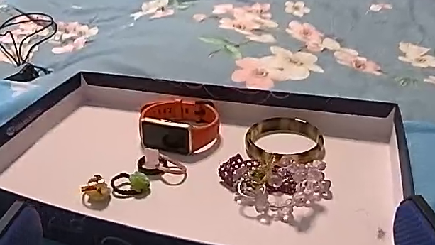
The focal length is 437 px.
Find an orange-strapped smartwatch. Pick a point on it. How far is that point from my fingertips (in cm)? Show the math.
Where the fingertips would meet: at (218, 204), depth ≈ 12.9 cm
Orange-strapped smartwatch: at (179, 131), depth ≈ 32.8 cm
Forward = object depth - fingertip depth = 32.8 - 12.9 = 19.9 cm
Right of the fingertips ≈ -2.8 cm
Down from the fingertips ≈ -0.1 cm
Distance = √(forward² + right² + down²) = √(19.9² + (-2.8)² + (-0.1)²) = 20.1 cm
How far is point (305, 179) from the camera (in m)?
0.29
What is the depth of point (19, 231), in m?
0.10
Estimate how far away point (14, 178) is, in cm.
30.6
